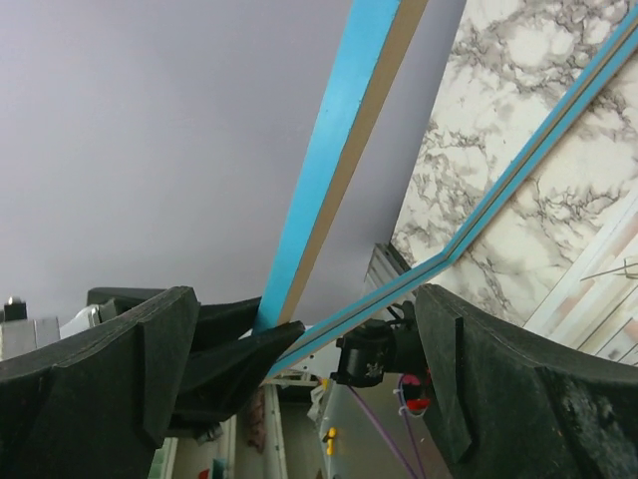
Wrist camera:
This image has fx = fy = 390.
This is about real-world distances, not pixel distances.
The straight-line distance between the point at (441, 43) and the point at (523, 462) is 74 centimetres.
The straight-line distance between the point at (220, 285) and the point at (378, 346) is 41 centimetres.
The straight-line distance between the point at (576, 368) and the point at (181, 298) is 11 centimetres.
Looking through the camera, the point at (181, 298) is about 13 centimetres away.
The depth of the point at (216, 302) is 82 centimetres.
